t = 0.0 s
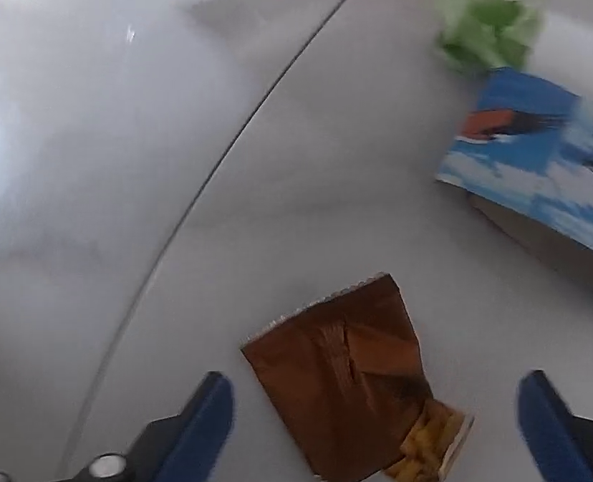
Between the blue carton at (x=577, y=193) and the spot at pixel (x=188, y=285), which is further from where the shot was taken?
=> spot at pixel (x=188, y=285)
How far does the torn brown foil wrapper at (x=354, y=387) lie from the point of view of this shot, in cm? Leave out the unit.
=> 11.6
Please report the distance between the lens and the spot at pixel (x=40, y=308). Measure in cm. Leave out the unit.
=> 15.2
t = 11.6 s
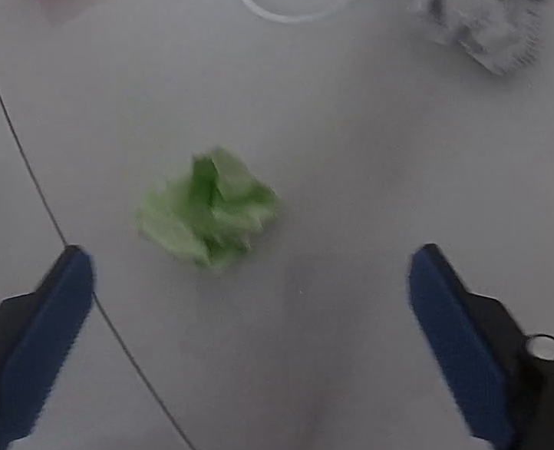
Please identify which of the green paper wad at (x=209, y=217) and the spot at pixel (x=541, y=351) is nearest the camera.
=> spot at pixel (x=541, y=351)
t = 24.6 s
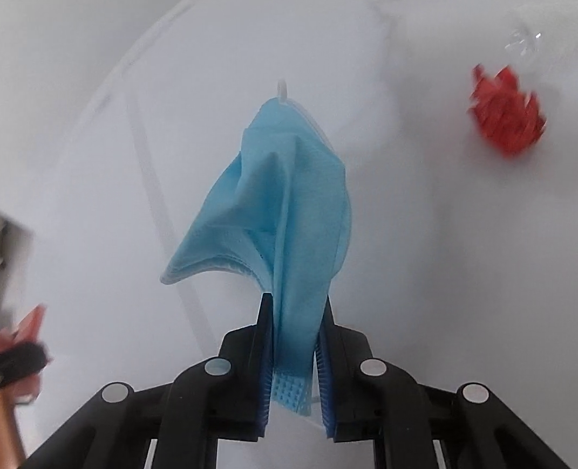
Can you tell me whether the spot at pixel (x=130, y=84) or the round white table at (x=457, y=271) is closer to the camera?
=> round white table at (x=457, y=271)
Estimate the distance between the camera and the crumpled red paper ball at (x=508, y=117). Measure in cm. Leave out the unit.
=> 17.8
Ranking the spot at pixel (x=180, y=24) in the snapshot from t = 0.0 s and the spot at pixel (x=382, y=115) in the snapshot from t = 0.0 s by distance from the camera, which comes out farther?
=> spot at pixel (x=180, y=24) in the snapshot from t = 0.0 s
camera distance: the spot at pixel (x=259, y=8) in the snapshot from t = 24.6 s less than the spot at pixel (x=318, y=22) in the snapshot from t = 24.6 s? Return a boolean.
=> False
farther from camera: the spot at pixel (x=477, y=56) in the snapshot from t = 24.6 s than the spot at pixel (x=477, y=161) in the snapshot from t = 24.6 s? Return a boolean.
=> True
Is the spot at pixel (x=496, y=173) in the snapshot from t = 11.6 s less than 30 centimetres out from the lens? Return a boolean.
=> True
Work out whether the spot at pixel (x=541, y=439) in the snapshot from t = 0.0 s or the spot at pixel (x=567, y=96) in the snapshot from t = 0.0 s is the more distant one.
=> spot at pixel (x=567, y=96) in the snapshot from t = 0.0 s
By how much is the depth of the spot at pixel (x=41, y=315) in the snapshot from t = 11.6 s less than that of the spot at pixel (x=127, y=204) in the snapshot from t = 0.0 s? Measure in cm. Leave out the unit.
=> 7.2
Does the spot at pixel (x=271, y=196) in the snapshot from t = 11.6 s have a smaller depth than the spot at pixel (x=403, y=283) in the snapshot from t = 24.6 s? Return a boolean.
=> True
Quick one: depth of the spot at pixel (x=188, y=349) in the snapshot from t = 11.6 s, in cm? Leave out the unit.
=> 16.8
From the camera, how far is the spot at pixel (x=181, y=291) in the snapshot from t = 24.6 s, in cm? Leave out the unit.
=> 24.5
